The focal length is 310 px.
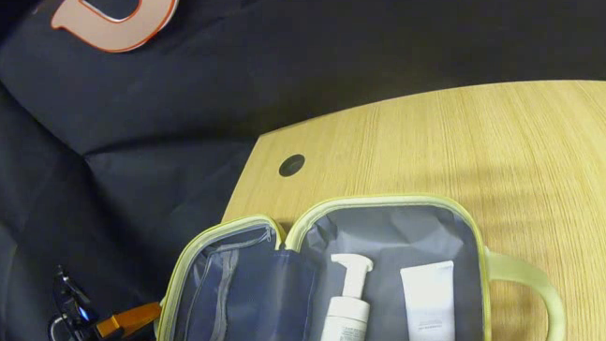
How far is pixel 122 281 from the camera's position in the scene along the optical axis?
65.7 centimetres

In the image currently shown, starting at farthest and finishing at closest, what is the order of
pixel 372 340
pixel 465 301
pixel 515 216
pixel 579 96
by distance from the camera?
pixel 579 96 > pixel 515 216 > pixel 372 340 > pixel 465 301

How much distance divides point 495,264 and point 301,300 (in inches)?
8.10

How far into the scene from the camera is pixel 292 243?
33.0cm

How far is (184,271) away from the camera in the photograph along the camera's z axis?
0.42m

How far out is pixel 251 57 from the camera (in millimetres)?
472

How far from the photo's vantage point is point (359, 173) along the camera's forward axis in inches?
18.75

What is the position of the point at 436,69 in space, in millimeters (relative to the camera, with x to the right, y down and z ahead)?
(208, -208, 453)

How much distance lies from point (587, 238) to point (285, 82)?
1.731ft

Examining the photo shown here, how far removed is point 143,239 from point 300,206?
20.48 inches

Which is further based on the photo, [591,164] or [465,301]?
[591,164]

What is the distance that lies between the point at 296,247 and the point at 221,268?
159 mm

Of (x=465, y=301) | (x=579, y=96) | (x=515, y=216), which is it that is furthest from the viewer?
(x=579, y=96)

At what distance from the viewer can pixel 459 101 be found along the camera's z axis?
18.78 inches

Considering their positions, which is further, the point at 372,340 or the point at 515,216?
the point at 515,216

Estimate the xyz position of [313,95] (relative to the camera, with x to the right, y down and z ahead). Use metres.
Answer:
(0.013, -0.159, 0.542)

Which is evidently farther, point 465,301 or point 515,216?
point 515,216

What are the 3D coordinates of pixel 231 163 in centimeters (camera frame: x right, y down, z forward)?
(-16.7, -2.4, 69.4)

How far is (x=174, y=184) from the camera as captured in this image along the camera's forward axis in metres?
0.69

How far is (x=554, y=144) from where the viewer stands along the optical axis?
1.069ft

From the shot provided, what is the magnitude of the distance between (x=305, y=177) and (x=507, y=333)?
410mm

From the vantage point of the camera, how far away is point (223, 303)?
368mm

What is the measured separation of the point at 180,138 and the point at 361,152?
0.39 m
